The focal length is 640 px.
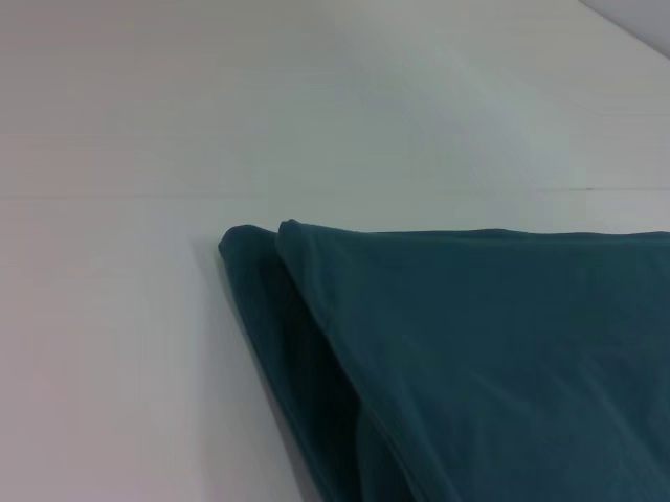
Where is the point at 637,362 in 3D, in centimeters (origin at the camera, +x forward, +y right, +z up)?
(33.4, 16.0, -5.6)

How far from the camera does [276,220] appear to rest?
0.346 m

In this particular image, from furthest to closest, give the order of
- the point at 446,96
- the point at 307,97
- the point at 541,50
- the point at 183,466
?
1. the point at 541,50
2. the point at 446,96
3. the point at 307,97
4. the point at 183,466

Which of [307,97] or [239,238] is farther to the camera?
[307,97]

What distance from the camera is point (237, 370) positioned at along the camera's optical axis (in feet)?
0.858

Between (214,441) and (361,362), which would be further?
(361,362)

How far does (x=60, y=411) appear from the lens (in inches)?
8.90

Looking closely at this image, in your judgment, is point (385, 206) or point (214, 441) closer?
point (214, 441)

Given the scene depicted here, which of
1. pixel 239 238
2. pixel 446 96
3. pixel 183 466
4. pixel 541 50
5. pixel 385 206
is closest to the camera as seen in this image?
pixel 183 466

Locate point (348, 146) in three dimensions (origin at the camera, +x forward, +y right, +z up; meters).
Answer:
(0.434, 0.014, 0.074)

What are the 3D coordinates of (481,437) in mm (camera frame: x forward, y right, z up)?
(262, 62, -75)

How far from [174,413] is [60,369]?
45mm

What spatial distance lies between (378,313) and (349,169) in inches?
5.32

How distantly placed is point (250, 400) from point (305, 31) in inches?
16.43

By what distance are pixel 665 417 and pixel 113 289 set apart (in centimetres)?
26.4

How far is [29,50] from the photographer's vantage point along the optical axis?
412 millimetres

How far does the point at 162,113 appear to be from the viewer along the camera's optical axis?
0.398m

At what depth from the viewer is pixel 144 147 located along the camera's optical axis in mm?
364

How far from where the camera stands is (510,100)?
1.942 ft

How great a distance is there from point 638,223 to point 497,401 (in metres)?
0.256

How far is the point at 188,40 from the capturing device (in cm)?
49.3

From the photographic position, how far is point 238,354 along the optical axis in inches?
10.54
